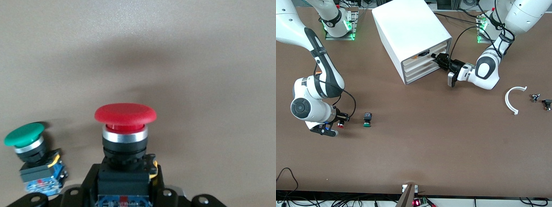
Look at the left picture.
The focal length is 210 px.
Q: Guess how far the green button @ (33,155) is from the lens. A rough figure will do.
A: 21 centimetres
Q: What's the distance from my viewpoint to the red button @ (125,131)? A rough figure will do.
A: 13 centimetres
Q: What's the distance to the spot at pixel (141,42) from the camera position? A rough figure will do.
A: 21 centimetres
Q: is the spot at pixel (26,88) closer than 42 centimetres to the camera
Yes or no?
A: yes
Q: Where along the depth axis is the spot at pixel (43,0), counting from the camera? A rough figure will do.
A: 19 centimetres
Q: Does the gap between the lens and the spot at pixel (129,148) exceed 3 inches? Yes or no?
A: yes
